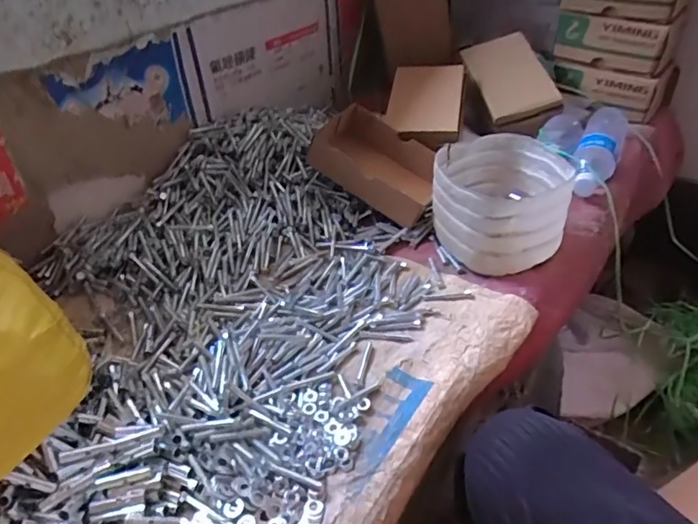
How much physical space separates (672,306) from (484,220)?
653 mm

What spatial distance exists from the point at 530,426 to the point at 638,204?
751 millimetres

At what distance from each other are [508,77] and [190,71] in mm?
611

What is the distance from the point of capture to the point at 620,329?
1073 mm

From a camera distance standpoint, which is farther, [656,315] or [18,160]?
[656,315]

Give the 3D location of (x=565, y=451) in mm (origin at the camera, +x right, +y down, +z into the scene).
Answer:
(182, 159, 434)

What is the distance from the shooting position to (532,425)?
45.3 cm

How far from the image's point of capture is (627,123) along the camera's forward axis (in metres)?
0.97

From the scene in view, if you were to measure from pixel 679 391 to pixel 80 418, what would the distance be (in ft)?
3.17

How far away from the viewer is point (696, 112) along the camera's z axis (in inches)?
38.49

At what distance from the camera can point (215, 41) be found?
2.677ft

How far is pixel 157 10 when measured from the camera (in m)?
0.72

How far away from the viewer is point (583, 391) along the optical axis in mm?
933

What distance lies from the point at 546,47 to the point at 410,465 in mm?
1112

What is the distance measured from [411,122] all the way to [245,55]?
35.5cm

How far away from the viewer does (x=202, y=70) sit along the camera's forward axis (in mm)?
812

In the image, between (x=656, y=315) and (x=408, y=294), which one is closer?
(x=408, y=294)

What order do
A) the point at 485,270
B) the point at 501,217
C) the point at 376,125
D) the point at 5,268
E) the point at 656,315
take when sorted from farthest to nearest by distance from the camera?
the point at 656,315 → the point at 376,125 → the point at 485,270 → the point at 501,217 → the point at 5,268

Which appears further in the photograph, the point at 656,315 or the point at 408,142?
the point at 656,315

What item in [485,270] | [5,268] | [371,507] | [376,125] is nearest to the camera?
[371,507]

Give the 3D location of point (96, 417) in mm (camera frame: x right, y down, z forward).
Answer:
(-240, 148, 491)

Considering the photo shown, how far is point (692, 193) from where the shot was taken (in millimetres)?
1125

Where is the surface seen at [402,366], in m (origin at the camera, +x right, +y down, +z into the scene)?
(0.058, 0.113, 0.555)
